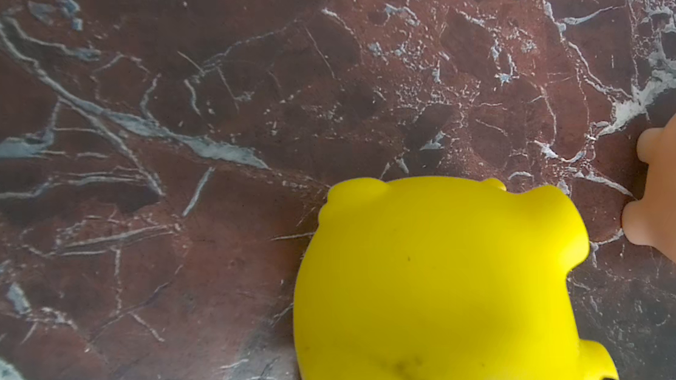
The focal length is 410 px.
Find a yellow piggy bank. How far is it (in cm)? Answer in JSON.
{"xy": [438, 307], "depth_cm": 11.8}
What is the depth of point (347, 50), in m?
0.204
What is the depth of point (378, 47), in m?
0.210
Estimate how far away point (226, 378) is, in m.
0.177
